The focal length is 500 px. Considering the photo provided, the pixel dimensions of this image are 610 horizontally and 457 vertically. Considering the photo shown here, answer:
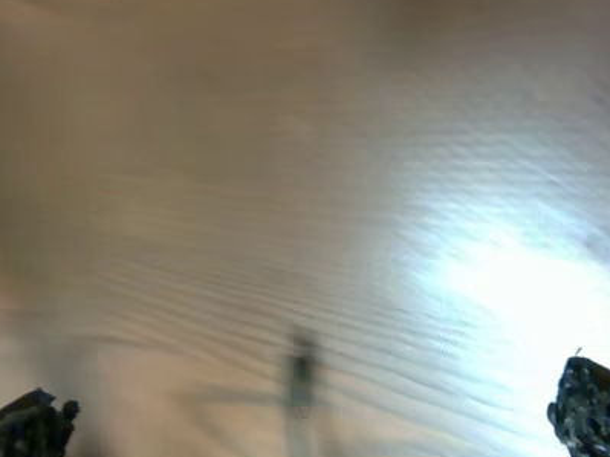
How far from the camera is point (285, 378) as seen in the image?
0.752 feet

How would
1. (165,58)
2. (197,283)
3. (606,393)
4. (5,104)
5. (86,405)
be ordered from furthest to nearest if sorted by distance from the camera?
(86,405), (5,104), (197,283), (165,58), (606,393)

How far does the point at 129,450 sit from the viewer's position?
35.9 centimetres

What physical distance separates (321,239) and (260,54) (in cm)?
6.9

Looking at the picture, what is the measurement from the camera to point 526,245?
146 millimetres

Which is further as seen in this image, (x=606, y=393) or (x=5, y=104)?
(x=5, y=104)

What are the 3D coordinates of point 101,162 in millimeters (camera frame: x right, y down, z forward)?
(-100, -32, 241)

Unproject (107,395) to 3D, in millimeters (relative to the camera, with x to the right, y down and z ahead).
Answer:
(-139, 117, 341)

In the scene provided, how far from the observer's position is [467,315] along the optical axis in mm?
166

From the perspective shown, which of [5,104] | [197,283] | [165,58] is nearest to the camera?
[165,58]

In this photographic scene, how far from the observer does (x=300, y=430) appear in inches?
9.36

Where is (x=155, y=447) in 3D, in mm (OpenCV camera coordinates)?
(-103, 150, 332)

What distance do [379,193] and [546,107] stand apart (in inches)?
2.18

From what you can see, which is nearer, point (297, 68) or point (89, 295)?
point (297, 68)

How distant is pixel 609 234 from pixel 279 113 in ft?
0.353

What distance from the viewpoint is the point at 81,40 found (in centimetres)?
21.6

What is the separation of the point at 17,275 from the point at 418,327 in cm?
29.6

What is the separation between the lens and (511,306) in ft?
0.512

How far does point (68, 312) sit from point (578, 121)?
0.311 m

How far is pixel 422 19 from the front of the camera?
0.452 feet

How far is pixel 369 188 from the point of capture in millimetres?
167

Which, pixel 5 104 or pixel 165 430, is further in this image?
pixel 165 430

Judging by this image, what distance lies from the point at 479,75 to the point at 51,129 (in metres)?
0.214
